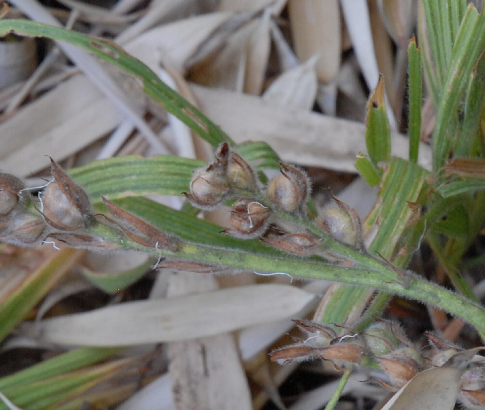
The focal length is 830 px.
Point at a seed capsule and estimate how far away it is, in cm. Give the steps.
Pixel: (65, 203)
Endpoints: (51, 158), (75, 229)
Size in pixels = √((75 − 51)² + (229 − 158)²) = 75 px
True size ≈ 1.4 cm
Depth = focal length × true size / size in pixels = 830 × 1.4 / 75 = 15.5 cm
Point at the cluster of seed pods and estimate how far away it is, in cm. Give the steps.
Pixel: (267, 204)
Endpoints: (193, 175), (358, 239)
Size in pixels = √((358 − 193)² + (239 − 175)²) = 177 px
True size ≈ 3.5 cm
Depth = focal length × true size / size in pixels = 830 × 3.5 / 177 = 16.4 cm
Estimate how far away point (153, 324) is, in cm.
24.3
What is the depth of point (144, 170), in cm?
22.0
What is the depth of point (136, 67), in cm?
22.1
